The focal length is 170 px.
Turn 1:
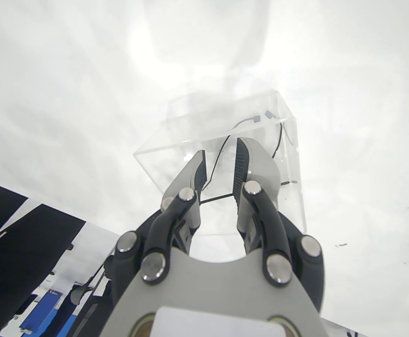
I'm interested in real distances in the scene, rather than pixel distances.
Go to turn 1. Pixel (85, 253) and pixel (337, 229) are 283.2 centimeters apart.
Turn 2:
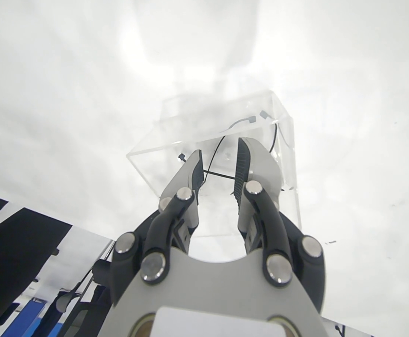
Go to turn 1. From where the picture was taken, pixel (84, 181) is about 21.3 centimeters away.
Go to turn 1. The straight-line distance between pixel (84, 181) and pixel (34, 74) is 12.1 centimeters.
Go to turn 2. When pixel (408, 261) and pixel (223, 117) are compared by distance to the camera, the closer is pixel (223, 117).
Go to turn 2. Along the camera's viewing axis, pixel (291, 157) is 12.9 centimeters out.
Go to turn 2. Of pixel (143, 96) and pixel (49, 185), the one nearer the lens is pixel (143, 96).
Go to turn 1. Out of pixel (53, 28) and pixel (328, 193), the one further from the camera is pixel (328, 193).
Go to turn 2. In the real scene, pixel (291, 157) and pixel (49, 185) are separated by 26.6 centimeters, point to point.
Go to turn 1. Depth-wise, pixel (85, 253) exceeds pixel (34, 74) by 217.9 centimeters.
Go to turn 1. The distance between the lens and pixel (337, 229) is 17.1 centimeters.
